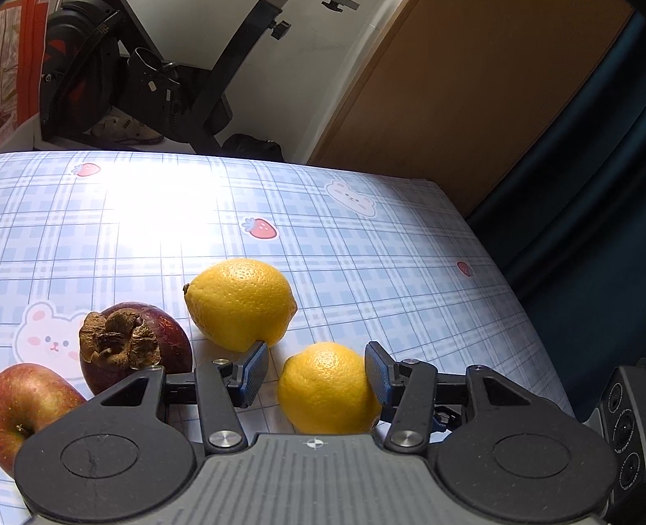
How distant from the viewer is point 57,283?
0.150m

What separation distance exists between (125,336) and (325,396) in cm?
9.8

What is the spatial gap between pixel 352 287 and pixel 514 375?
0.234 metres

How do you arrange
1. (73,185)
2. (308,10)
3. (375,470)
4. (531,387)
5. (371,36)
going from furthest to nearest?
(308,10), (371,36), (531,387), (73,185), (375,470)

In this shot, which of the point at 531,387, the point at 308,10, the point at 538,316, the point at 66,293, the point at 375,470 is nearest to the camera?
the point at 375,470

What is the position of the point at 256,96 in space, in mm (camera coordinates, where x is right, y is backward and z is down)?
(-241, -992, -612)

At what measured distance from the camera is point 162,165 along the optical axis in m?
0.261

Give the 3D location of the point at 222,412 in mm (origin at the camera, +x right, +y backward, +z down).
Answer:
(-25, -68, 38)

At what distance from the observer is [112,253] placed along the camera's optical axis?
185mm

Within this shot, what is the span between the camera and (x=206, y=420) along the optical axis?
6.3cm

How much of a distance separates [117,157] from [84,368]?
0.228 meters

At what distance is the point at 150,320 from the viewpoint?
0.403ft

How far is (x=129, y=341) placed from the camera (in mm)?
109

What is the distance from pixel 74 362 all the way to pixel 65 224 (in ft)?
0.370

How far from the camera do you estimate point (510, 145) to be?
1.458 ft

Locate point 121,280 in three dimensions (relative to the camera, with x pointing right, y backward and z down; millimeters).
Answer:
(-139, -179, 12)

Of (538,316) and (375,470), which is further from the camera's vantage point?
(538,316)

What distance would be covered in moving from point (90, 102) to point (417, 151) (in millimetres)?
961

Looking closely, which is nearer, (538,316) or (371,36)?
(538,316)

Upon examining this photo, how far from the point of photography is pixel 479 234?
56.8 centimetres

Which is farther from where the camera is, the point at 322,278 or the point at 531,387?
the point at 531,387

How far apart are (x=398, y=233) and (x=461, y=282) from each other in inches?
3.95

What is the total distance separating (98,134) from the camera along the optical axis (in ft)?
2.650
